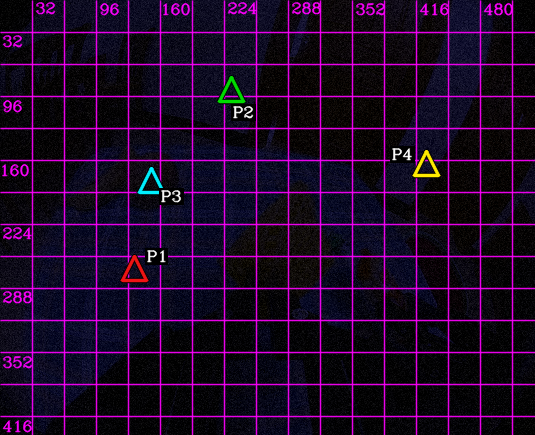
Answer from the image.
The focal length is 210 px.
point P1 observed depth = 175 mm
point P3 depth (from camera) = 199 mm
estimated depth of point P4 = 1049 mm
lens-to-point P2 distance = 1183 mm
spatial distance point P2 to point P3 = 1307 mm
